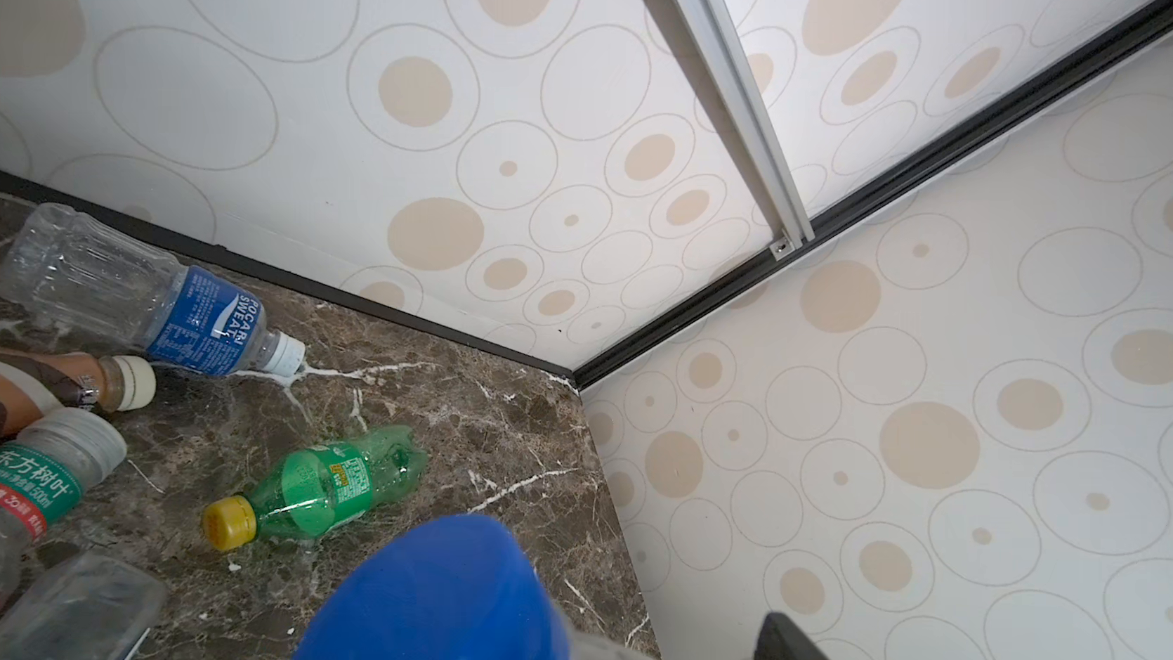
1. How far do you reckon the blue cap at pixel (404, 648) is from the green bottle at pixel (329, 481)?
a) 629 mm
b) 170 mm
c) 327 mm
c) 327 mm
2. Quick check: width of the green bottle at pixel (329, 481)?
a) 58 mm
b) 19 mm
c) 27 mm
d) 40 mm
a) 58 mm
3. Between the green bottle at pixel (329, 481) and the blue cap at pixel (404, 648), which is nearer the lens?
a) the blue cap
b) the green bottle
a) the blue cap
